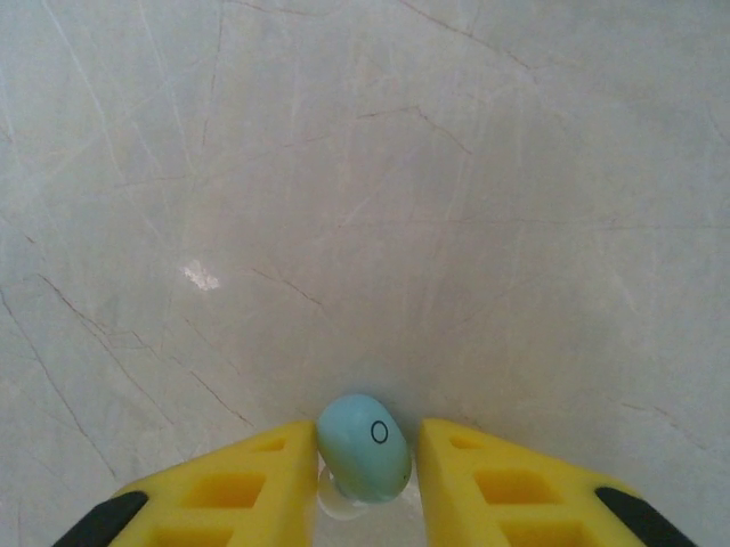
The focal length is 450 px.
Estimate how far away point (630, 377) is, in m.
0.079
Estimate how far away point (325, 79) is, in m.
0.081
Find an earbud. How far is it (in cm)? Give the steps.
Position in the image: (365, 448)
Edges: (323, 457), (410, 455)
Size in the image = sqrt((410 - 323)^2 + (457 - 455)^2) = 87 px
Real size ≈ 1.7 cm
Depth = focal length * real size / size in the image = 450 * 1.7 / 87 = 8.8 cm
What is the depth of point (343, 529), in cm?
10.2
